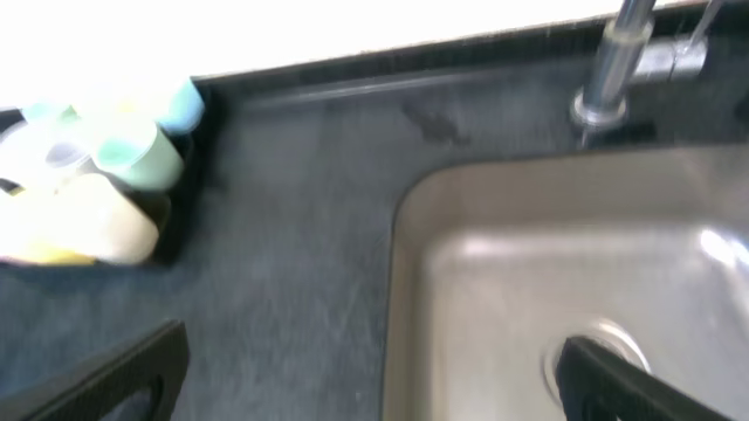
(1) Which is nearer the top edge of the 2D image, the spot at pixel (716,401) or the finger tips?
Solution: the finger tips
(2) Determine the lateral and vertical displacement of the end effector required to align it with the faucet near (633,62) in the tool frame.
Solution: 219 mm right and 36 mm up
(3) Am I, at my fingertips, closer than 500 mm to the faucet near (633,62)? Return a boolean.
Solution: true
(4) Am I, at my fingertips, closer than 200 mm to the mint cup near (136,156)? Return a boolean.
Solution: false
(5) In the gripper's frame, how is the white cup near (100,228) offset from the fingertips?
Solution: 263 mm left, 107 mm down and 237 mm forward
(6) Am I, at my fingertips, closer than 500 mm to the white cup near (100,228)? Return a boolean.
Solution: true
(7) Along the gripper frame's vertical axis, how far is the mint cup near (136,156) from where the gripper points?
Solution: 60 mm down
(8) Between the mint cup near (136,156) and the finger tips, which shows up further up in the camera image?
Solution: the mint cup near (136,156)
